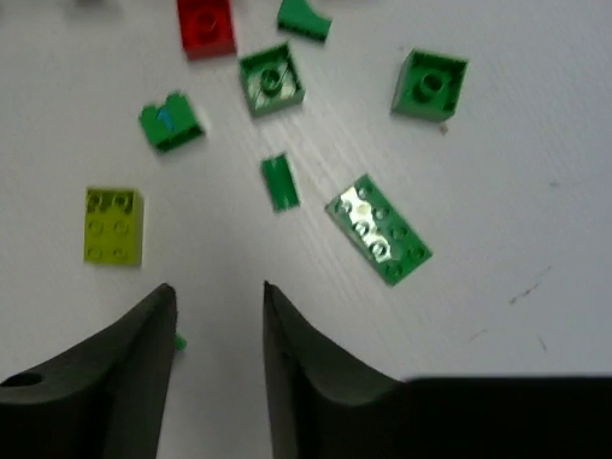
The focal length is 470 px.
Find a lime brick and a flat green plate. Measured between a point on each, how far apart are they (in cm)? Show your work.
Lime brick: pixel (115, 224), depth: about 28.6 cm
Flat green plate: pixel (380, 230), depth: about 28.3 cm
Offset in the image plane: about 16.0 cm
Depth offset = 28.6 - 28.3 = 0.3 cm
Distance = sqrt(offset in the image plane^2 + depth offset^2) = sqrt(16.0^2 + 0.3^2) = 16.0 cm
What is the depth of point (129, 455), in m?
0.09
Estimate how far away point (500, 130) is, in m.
0.28
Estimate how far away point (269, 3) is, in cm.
29.3
